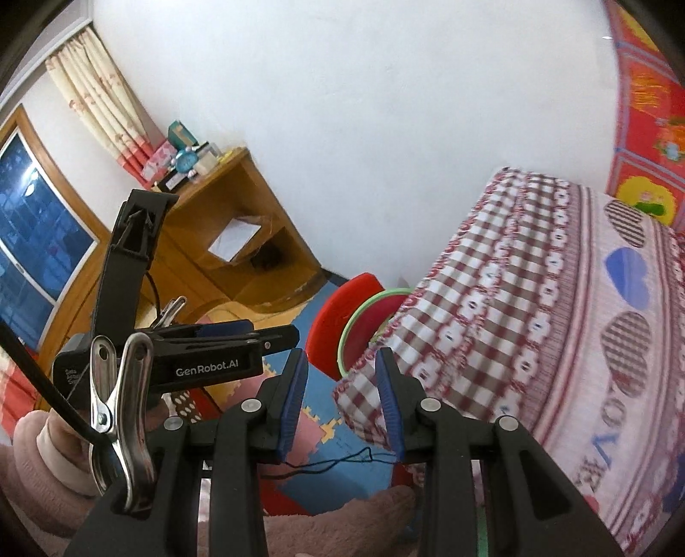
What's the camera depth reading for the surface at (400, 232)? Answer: Around 26.0 inches.
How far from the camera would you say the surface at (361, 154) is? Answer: Around 20.3 inches.
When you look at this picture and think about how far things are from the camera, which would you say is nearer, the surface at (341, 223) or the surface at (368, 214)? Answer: The surface at (368, 214).
